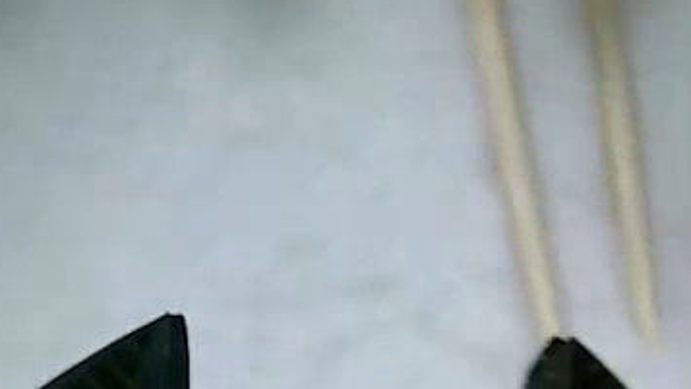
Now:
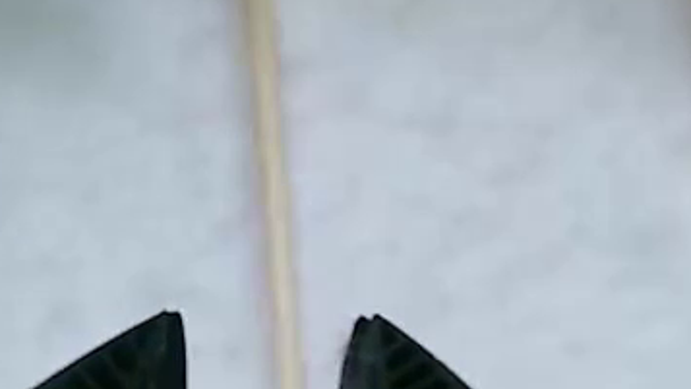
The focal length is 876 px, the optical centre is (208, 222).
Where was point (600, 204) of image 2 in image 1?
out of view
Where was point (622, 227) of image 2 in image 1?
out of view
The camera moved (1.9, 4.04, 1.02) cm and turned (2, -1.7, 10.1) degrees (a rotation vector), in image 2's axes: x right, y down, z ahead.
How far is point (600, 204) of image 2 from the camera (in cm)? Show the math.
Match in image 1: out of view, so can't triangulate
Depth ≈ 19.9 cm
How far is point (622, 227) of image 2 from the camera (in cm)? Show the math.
Match in image 1: out of view, so can't triangulate
Depth ≈ 20.2 cm
